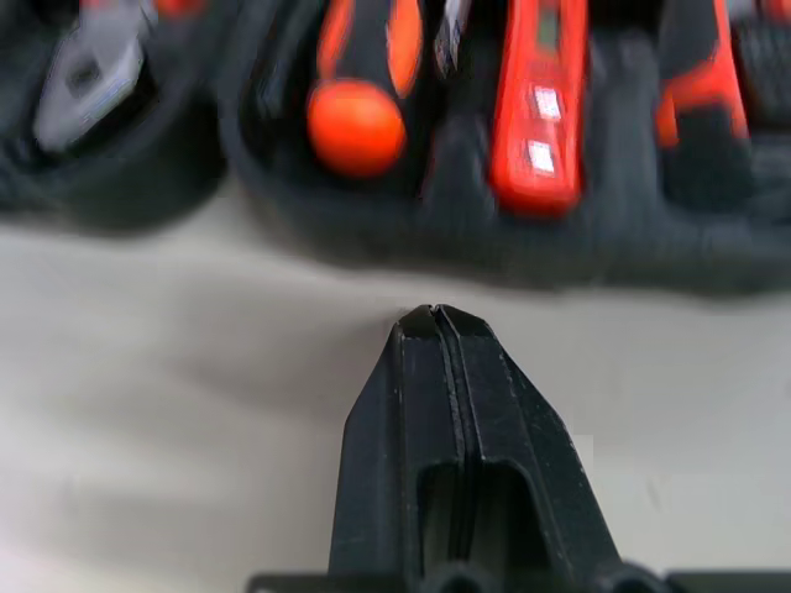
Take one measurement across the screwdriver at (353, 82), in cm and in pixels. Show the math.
True size ≈ 2.0 cm
Opposite edges: (318, 76), (414, 93)
Size in the image = √((414 − 318)² + (93 − 76)²) = 97 px
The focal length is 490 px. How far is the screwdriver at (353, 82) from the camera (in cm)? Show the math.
Distance = focal length × true size / size in the image = 490 × 2.0 / 97 = 10.1 cm
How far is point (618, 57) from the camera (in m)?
0.101
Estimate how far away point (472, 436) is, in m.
0.060
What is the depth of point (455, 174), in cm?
9.2
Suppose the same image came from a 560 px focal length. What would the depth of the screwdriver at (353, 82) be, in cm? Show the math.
Distance = focal length × true size / size in the image = 560 × 2.0 / 97 = 11.5 cm
